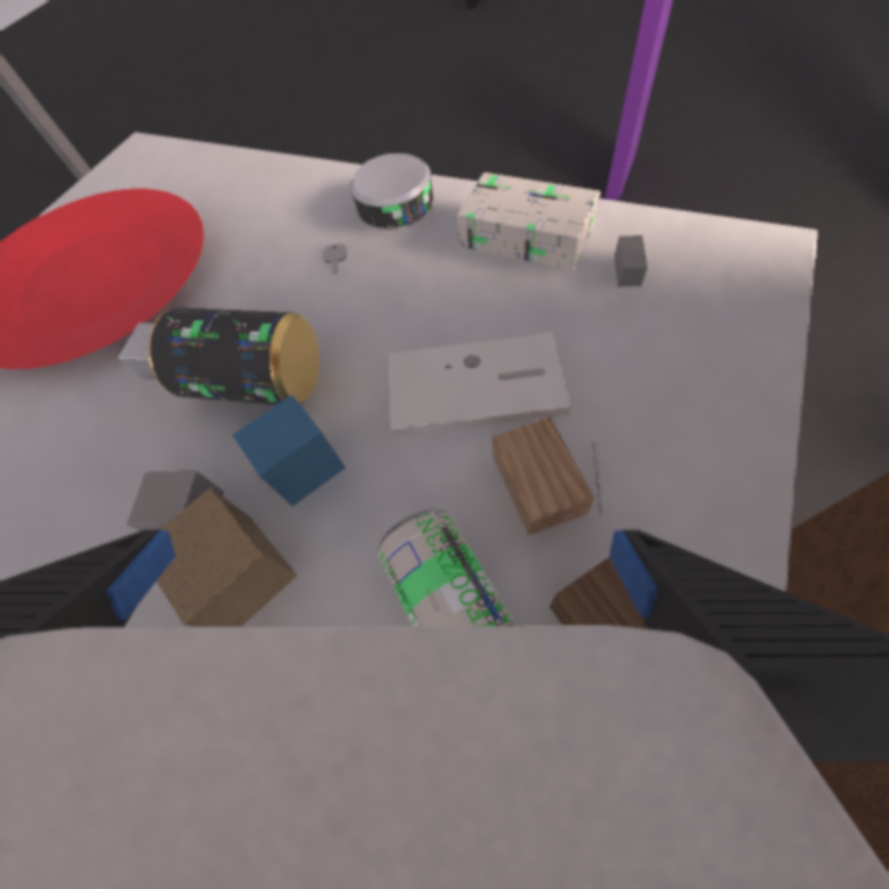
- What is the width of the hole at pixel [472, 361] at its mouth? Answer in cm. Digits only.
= 1.5
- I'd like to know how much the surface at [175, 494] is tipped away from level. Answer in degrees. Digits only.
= 0
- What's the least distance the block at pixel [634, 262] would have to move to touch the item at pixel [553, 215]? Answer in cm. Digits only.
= 3.0
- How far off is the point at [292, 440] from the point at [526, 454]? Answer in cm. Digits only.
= 15.8
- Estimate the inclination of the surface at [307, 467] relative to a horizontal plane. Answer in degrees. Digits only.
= 90
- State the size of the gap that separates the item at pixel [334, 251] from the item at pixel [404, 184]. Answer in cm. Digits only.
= 3.5
